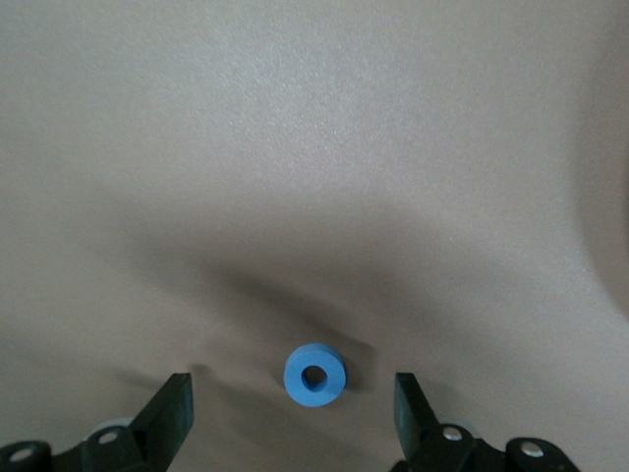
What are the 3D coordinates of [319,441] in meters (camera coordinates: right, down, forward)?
(0.001, 0.089, 0.168)

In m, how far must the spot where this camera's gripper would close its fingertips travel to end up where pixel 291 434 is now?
0.023

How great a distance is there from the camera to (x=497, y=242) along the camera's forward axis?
154mm

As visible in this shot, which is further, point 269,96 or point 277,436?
point 277,436

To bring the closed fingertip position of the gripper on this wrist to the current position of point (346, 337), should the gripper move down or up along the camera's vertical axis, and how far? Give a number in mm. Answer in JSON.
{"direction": "up", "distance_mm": 21}

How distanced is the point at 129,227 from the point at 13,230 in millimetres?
48

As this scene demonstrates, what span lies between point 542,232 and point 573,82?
59 mm

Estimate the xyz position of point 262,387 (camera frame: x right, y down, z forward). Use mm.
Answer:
(-24, 64, 164)

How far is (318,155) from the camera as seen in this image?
0.149 m

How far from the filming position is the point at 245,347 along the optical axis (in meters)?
0.161

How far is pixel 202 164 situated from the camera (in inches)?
5.90

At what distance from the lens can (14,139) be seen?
148 mm

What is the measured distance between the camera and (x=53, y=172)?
0.493 feet

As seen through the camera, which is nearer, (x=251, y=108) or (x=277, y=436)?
(x=251, y=108)

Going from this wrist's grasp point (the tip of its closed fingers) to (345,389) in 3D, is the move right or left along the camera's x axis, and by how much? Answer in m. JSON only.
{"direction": "right", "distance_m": 0.022}

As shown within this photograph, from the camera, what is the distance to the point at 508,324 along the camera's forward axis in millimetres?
159

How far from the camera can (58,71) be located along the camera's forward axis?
145mm

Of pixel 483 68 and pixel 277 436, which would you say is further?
pixel 277 436

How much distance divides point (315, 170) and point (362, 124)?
0.083 ft

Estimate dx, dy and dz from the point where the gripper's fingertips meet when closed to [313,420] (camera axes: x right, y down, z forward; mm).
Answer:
(8, 17, 2)

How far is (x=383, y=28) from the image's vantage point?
14.2cm

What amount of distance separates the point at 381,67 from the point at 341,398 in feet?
0.448

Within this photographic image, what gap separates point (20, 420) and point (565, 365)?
0.782 ft

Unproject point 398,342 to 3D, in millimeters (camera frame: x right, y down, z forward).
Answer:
(34, 43, 161)

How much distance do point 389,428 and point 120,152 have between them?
16.1 centimetres
